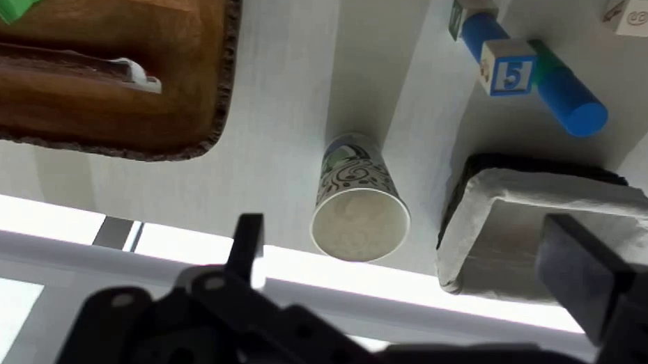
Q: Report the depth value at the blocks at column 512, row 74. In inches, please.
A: About 14.1 in
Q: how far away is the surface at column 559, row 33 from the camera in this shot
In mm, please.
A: About 467 mm
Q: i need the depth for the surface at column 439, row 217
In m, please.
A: About 0.595 m
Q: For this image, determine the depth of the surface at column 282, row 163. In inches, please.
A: About 21.5 in
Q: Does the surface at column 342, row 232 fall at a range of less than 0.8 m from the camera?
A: Yes
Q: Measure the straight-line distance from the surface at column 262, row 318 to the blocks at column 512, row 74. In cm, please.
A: About 31.6 cm
